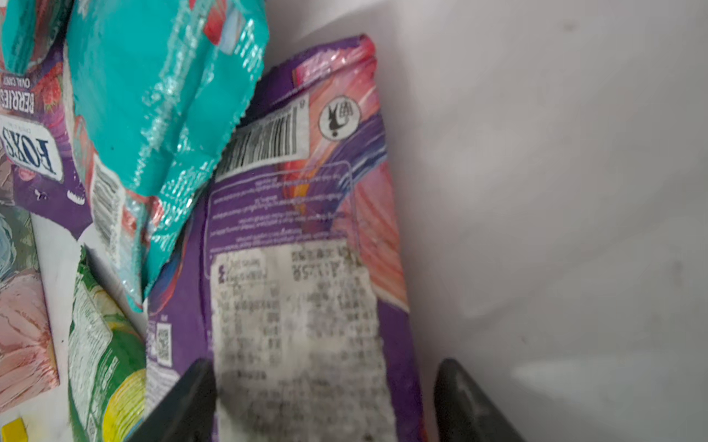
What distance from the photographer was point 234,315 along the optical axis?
0.324 ft

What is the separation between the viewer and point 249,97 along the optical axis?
0.092 metres

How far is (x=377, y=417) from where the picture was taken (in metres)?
0.089

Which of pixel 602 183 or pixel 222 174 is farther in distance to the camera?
pixel 222 174

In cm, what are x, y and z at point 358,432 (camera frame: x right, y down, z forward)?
(0.0, 4.3, 8.9)

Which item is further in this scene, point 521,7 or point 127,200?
point 127,200

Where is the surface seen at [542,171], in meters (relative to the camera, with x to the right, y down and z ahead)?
(0.041, -0.011, 0.084)

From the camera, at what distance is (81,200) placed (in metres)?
0.202

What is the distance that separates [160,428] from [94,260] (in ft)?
0.713

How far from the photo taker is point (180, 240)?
4.52 inches

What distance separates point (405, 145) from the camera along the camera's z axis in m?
0.101

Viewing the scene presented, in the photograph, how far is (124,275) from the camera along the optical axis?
0.125 metres

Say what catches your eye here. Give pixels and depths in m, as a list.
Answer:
- white marbled tabletop (607, 144): 0.077 m

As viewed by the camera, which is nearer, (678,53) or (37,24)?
(678,53)

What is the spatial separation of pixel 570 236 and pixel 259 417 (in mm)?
82

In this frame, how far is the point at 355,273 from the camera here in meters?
0.090

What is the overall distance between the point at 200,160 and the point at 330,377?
63mm

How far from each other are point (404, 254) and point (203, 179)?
6.1 centimetres
